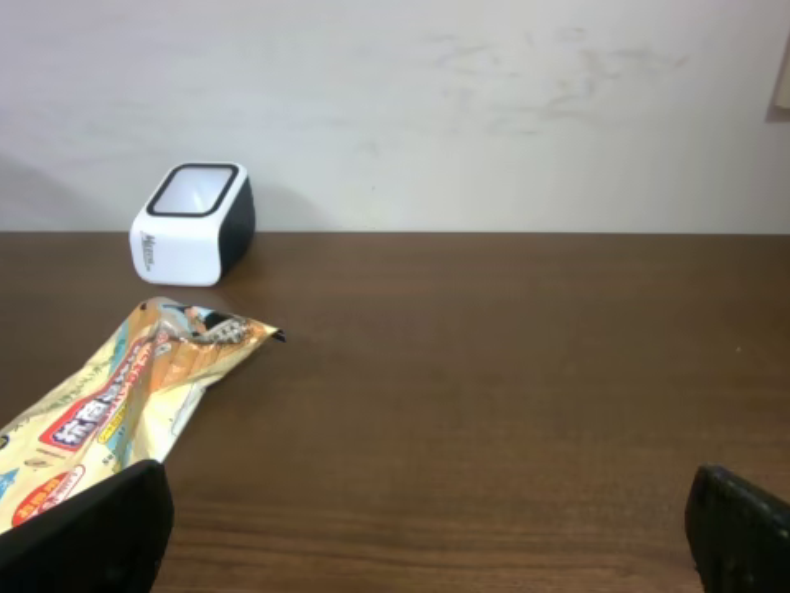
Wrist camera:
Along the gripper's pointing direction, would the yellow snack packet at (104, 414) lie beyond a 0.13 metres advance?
Yes.
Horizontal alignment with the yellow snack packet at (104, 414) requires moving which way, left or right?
Left.
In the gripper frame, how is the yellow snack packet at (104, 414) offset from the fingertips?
Left 0.192 metres, down 0.124 metres, forward 0.183 metres.
